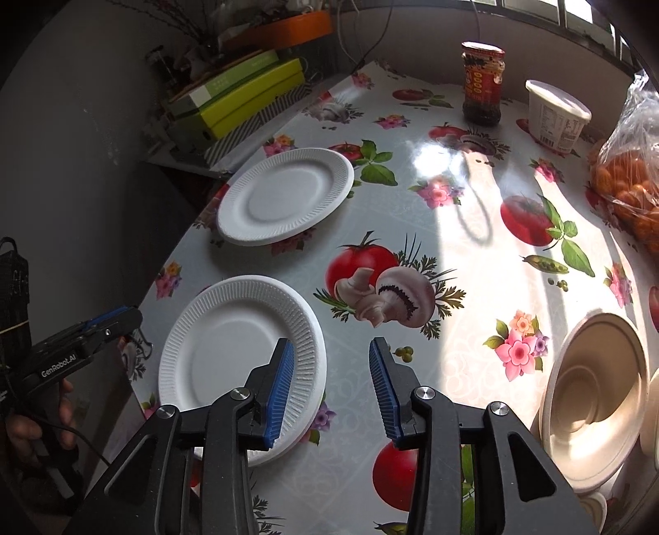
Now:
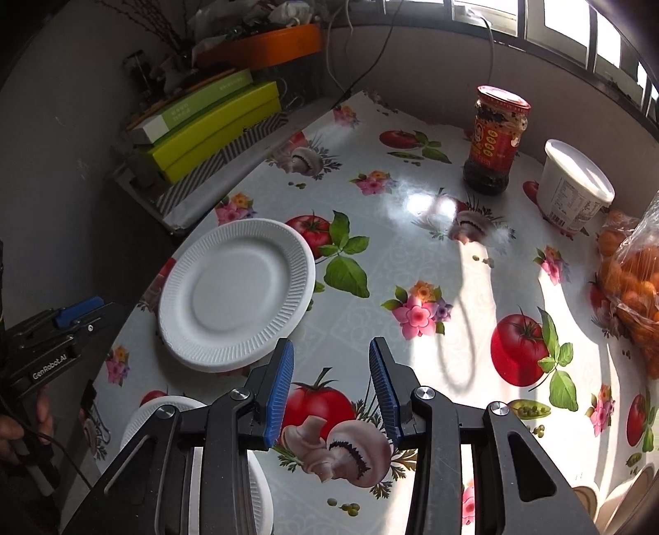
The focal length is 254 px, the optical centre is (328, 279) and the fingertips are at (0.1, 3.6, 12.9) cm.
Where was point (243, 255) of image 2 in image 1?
[292, 172]
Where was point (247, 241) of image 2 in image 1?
[294, 164]
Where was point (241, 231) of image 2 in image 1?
[288, 158]
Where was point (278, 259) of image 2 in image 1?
[323, 170]
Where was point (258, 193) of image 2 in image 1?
[297, 135]
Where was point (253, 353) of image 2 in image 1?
[308, 221]
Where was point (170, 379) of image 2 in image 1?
[226, 271]
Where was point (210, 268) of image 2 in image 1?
[263, 185]
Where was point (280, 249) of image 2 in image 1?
[324, 164]
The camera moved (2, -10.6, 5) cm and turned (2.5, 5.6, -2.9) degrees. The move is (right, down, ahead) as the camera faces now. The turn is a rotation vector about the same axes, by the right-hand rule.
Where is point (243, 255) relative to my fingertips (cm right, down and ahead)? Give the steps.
Match in image 1: (292, 172)
Lens distortion: too large to triangulate
Estimated depth ≈ 26.6 cm
Right of the camera ≈ -9.3 cm
Down from the camera ≈ -2.6 cm
Offset = (right, down, depth) - fingertips = (-9.3, -2.6, 26.6) - (0.1, 3.6, 12.9) = (-9.4, -6.2, 13.7) cm
Would the fingertips close on that exact spot? no
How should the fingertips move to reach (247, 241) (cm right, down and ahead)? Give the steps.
Match in image 1: (294, 164)
Lens distortion: too large to triangulate
Estimated depth ≈ 27.4 cm
Right of the camera ≈ -9.2 cm
Down from the camera ≈ -4.3 cm
Offset = (right, down, depth) - fingertips = (-9.2, -4.3, 27.4) - (0.1, 3.6, 12.9) = (-9.3, -7.9, 14.5) cm
Would the fingertips close on that exact spot? no
